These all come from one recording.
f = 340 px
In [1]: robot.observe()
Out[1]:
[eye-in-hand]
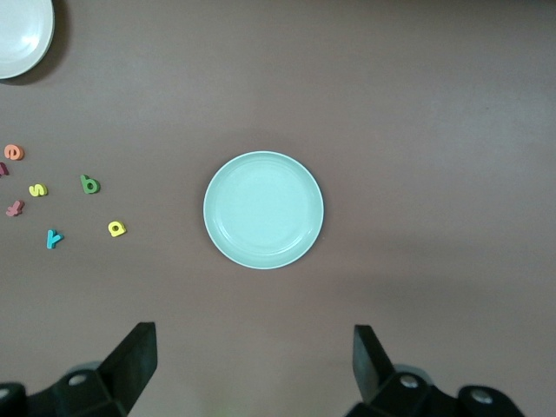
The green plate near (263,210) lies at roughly 0.58 m from the camera.
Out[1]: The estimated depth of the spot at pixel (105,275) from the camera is 0.61 m.
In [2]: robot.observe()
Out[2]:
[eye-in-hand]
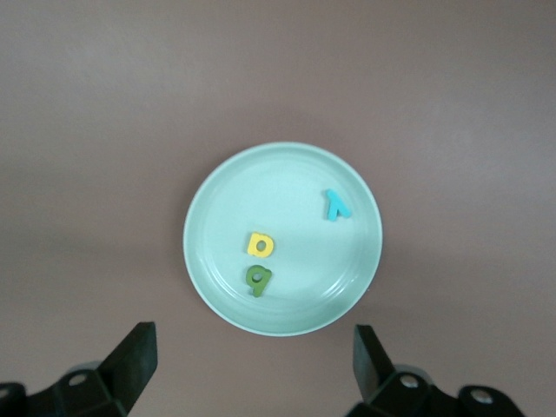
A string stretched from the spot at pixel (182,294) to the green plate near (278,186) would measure 0.16 m.
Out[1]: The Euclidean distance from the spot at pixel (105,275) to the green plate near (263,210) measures 0.32 m.
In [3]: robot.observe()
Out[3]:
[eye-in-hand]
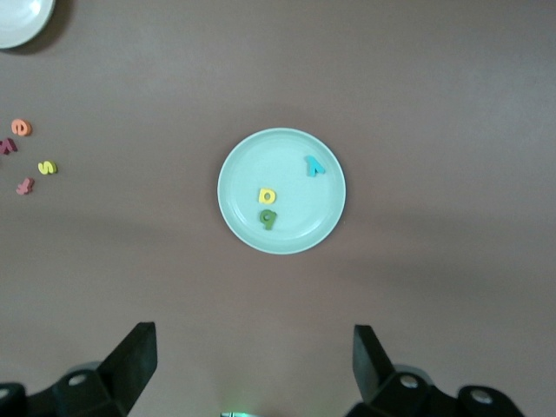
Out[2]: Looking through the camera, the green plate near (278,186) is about 0.35 m away.
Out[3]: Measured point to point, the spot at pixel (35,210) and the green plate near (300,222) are 0.46 m apart.
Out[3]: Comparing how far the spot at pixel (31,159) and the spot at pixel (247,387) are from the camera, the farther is the spot at pixel (247,387).
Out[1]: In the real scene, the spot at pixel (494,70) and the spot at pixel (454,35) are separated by 0.09 m, point to point.
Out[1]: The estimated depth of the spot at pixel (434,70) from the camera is 0.54 m.
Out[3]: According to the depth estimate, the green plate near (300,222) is 0.56 m from the camera.
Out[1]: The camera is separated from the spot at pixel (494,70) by 0.54 m.
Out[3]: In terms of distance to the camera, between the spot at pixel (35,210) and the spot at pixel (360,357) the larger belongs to the spot at pixel (35,210).
